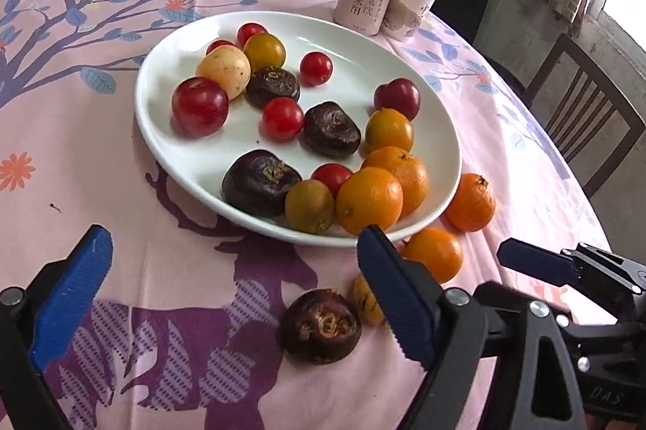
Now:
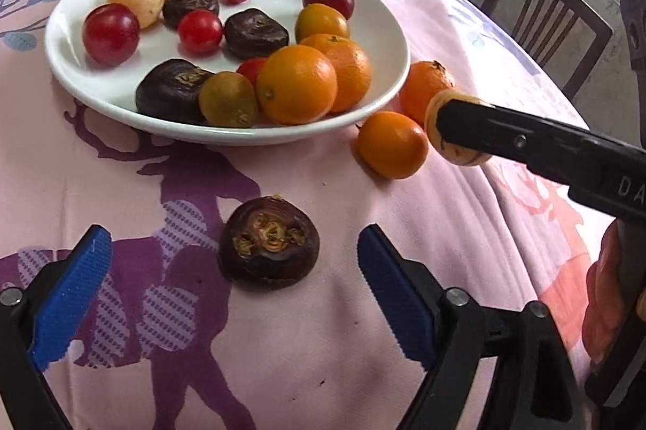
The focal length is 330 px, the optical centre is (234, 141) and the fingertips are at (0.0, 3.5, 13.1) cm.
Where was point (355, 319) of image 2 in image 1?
[374, 393]
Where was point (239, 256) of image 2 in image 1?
[299, 338]
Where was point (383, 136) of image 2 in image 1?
[427, 249]
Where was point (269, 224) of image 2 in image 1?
[326, 315]
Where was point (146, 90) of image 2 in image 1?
[234, 180]
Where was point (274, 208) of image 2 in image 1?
[332, 302]
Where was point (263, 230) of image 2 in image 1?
[321, 319]
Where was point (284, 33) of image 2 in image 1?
[357, 135]
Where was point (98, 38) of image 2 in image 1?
[189, 112]
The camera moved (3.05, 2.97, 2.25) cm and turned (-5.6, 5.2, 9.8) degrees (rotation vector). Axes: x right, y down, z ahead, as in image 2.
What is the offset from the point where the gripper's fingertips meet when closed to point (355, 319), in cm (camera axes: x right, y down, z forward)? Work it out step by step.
Match in image 1: (374, 393)
Lens distortion: too large to triangulate
Estimated depth ≈ 12.3 cm
Right of the camera ≈ 5.3 cm
Down from the camera ≈ 7.9 cm
Offset = (right, down, depth) - fingertips = (5.3, 7.9, 12.3) - (0.0, 3.5, 13.1) = (5.3, 4.4, -0.8) cm
Between the fingers? no
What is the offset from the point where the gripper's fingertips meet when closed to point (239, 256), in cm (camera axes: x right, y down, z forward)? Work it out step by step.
Match in image 1: (299, 338)
Lens distortion: too large to triangulate
Estimated depth ≈ 12.2 cm
Right of the camera ≈ 0.2 cm
Down from the camera ≈ 4.5 cm
Offset = (right, down, depth) - fingertips = (0.2, 4.5, 12.2) - (0.0, 3.5, 13.1) = (0.2, 1.0, -0.9) cm
Between the fingers? yes
